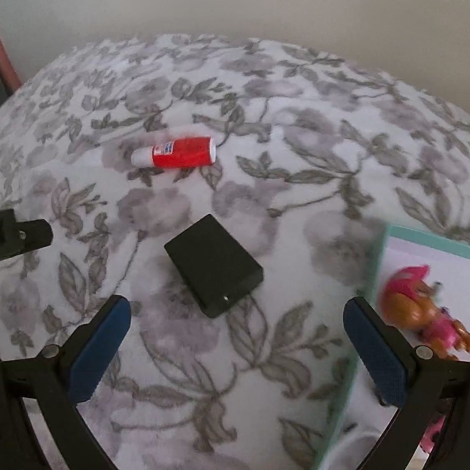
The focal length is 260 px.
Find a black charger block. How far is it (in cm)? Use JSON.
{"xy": [214, 269], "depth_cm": 14.2}
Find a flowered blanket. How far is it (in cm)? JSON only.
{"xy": [293, 161], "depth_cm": 20.6}
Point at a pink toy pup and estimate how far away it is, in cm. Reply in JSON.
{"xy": [423, 310], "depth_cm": 10.7}
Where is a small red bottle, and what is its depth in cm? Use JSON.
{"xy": [178, 152], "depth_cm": 20.1}
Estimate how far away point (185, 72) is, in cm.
29.6
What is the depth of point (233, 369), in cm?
13.9
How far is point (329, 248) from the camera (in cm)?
17.0
